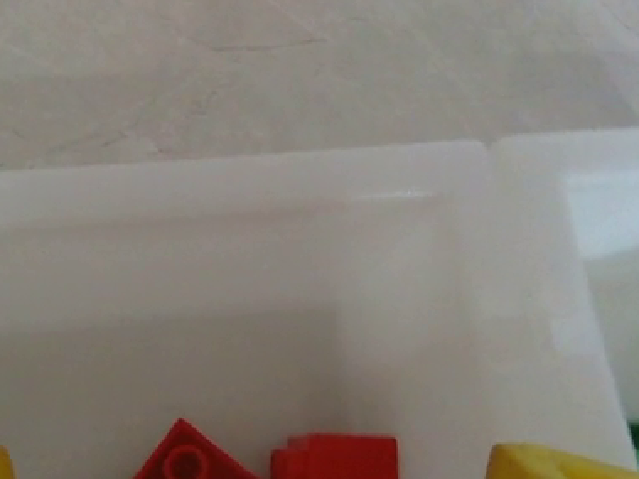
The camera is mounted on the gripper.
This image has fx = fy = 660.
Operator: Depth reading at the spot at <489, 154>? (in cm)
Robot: 11.7 cm.
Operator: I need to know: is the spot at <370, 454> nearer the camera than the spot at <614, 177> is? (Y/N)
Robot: N.
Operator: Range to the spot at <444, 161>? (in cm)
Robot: 11.5 cm.
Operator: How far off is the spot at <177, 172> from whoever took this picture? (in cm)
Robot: 10.6 cm.
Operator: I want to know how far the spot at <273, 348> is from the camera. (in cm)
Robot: 17.4 cm.
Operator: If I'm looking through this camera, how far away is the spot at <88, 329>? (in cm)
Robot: 16.6 cm.
